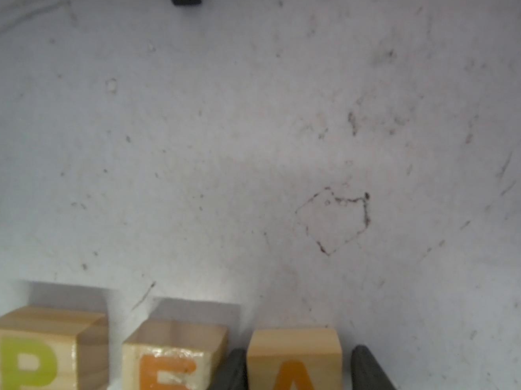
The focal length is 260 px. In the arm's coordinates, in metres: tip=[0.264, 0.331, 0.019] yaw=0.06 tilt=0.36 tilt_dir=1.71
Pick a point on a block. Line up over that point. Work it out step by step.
Block: pixel (295, 385)
Going straight down, the gripper lands at: (299, 362)
Gap right in the image ≈ -0.001 m
Gap up in the image ≈ 0.000 m
Image right, in the arm's axes = (cos(yaw), sin(yaw)) = (cos(0.06), sin(0.06)) = (0.998, 0.060)
Image up, in the arm's axes = (-sin(yaw), cos(yaw)) = (-0.060, 0.998)
Move = gap right × image right + gap up × image up = -0.001 × (0.998, 0.060) + 0.000 × (-0.060, 0.998) = (-0.001, 0.000) m
Target = tip + move = (0.264, 0.331) + (-0.001, 0.000) = (0.263, 0.331) m
Distance to move = √((-0.001)² + 0.000²) = 0.001 m
Lined up before the move (within 0.02 m)? 0.001 < 0.02, so yes
